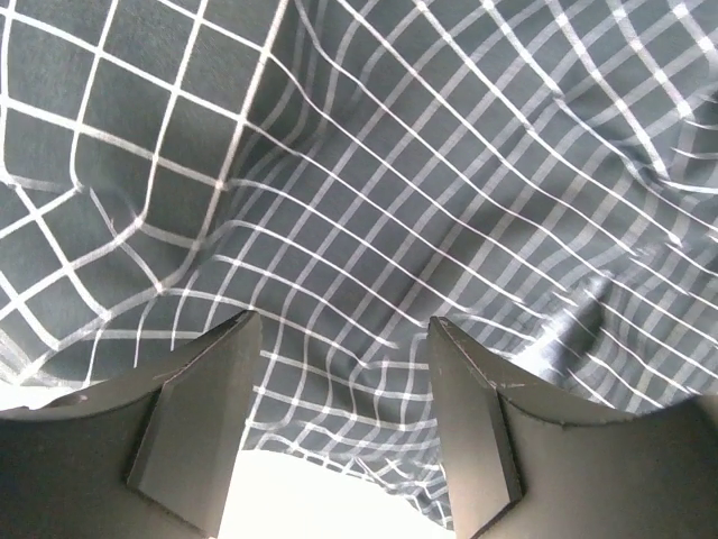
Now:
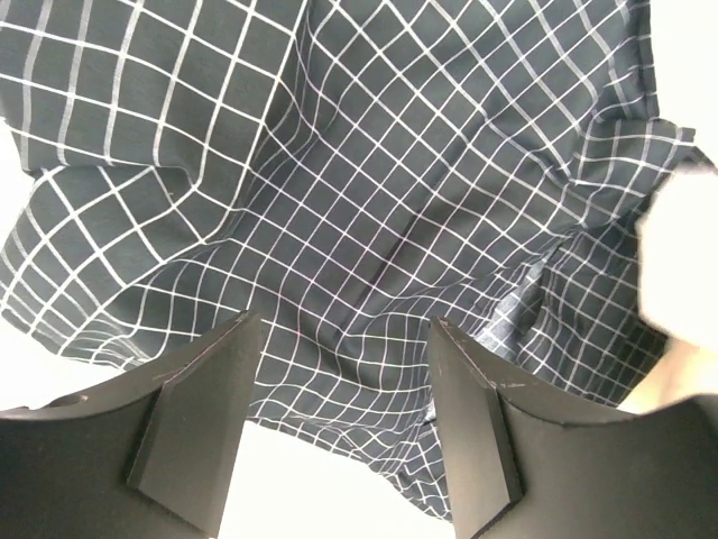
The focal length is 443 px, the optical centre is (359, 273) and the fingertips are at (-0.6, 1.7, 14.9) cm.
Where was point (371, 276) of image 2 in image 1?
[395, 296]
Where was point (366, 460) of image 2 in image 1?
[382, 486]
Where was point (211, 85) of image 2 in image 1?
[162, 63]
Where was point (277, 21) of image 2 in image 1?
out of view
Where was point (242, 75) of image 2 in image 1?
[212, 47]
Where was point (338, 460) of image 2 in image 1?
[351, 483]
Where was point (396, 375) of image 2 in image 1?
[421, 407]
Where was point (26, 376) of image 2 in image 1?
out of view
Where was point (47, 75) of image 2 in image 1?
out of view
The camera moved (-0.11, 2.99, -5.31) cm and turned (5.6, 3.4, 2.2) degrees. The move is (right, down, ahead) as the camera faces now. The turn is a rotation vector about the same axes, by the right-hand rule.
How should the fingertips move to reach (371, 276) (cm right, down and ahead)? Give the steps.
In image 1: (395, 296)
Lens distortion: small
With the camera's turn undone = (395, 296) rotated by (-5.6, -3.4, -2.2) degrees = (371, 339)
Disparity in y = 339 − 276 = 63 px
Pixels from centre = 339 − 273 = 66 px
Depth = (focal length × move down − pixels from centre × move ahead) ÷ disparity = (443 × 2.99 − 66 × (-5.31)) ÷ 63 = (1324.57 − (-350.46)) ÷ 63 = 1675.03 ÷ 63 = 26.6 cm
Right of the camera = (x − centre x) × depth ÷ focal length = (371 − 359) × 26.6 ÷ 443 = 0.7 cm
Down from the camera = (y − centre y) × depth ÷ focal length = (276 − 273) × 26.6 ÷ 443 = 0.2 cm
Offset = (right, down, depth) − fingertips = (0.7, 0.2, 26.6) − (-0.6, 1.7, 14.9) = (1.3, -1.5, 11.7) cm
Would the fingertips close on that exact spot? no
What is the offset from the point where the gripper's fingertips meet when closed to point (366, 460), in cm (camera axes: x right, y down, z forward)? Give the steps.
In image 1: (382, 486)
Lens distortion: small
With the camera's turn undone = (382, 486) rotated by (-5.6, -3.4, -2.2) degrees = (366, 541)
Disparity in y = 541 − 460 = 81 px
Pixels from centre = 541 − 273 = 268 px
Depth = (focal length × move down − pixels from centre × move ahead) ÷ disparity = (443 × 2.99 − 268 × (-5.31)) ÷ 81 = (1324.57 − (-1423.08)) ÷ 81 = 2747.65 ÷ 81 = 33.9 cm
Right of the camera = (x − centre x) × depth ÷ focal length = (366 − 359) × 33.9 ÷ 443 = 0.5 cm
Down from the camera = (y − centre y) × depth ÷ focal length = (460 − 273) × 33.9 ÷ 443 = 14.3 cm
Offset = (right, down, depth) − fingertips = (0.5, 14.3, 33.9) − (-0.6, 1.7, 14.9) = (1.1, 12.6, 19.0) cm
Would the fingertips close on that exact spot? no
